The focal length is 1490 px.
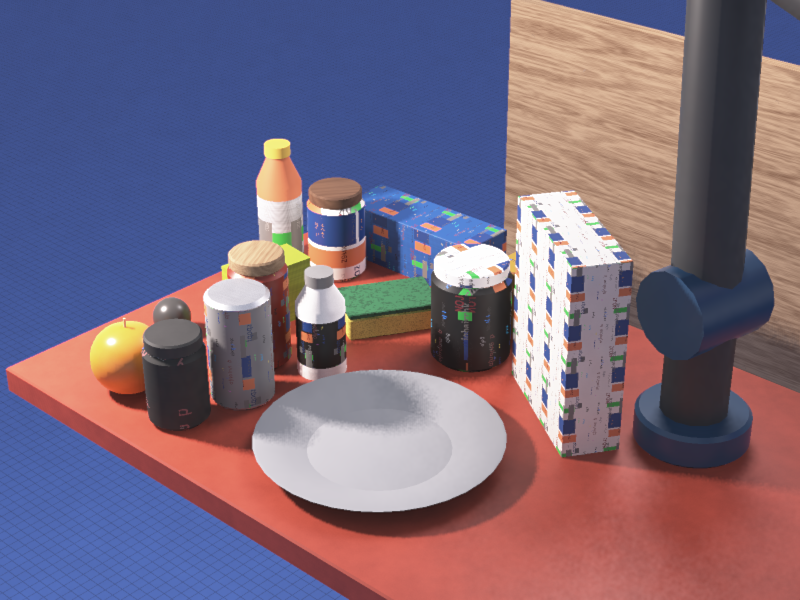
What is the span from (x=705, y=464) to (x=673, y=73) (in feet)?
2.210

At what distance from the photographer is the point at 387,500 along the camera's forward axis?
4.445ft

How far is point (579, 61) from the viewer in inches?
79.09

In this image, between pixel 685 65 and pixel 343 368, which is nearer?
pixel 685 65

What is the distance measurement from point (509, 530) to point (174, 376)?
0.360 metres

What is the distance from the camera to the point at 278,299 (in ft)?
5.054

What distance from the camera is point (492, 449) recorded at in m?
1.420

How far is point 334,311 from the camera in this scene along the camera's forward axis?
5.011 ft

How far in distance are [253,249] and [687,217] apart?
0.462 m

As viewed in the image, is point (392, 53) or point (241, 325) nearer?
point (241, 325)

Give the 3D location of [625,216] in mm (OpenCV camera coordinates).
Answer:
(311, -115, 2051)

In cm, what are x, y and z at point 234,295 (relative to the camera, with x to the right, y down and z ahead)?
(-16.4, -0.4, 147.2)

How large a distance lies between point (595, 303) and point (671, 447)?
166 millimetres

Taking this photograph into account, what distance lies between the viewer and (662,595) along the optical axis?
1256 mm

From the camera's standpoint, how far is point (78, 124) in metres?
4.208

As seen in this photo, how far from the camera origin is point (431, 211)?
69.61 inches

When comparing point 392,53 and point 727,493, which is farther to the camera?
point 392,53

